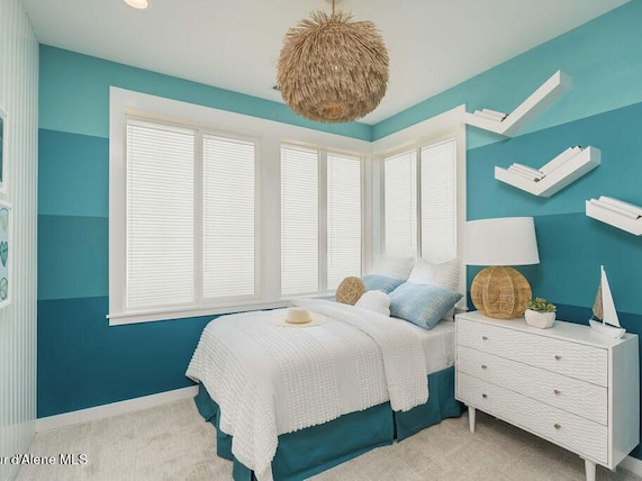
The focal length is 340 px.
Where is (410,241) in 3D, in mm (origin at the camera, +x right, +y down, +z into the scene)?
(980, 7, 3665)

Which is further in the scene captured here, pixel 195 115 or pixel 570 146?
pixel 195 115

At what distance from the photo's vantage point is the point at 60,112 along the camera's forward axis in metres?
2.59

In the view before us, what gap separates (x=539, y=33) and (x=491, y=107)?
58 centimetres

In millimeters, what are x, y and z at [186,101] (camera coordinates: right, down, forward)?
(-1214, -1251, 3072)

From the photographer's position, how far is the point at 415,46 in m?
2.53

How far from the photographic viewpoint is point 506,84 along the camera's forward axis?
2.70 metres

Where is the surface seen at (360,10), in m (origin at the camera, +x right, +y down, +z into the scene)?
(0.25, -1.48, 2.17)

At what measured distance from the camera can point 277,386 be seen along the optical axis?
179 cm

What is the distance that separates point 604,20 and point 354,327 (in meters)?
2.58

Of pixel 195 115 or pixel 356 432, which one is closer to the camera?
pixel 356 432

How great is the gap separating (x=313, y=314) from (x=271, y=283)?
855mm

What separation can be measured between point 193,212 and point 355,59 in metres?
2.16

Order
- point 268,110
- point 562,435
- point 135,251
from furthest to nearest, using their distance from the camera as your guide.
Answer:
point 268,110 → point 135,251 → point 562,435

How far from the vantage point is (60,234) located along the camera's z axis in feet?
8.44

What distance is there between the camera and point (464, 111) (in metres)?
3.02

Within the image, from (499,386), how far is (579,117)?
1877mm

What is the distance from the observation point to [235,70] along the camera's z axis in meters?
2.93

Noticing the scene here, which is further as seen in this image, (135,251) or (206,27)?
(135,251)

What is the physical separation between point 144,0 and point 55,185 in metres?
1.48

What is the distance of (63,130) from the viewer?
260 cm

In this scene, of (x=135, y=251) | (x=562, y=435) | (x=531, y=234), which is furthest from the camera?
(x=135, y=251)

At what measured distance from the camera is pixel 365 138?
4168 mm
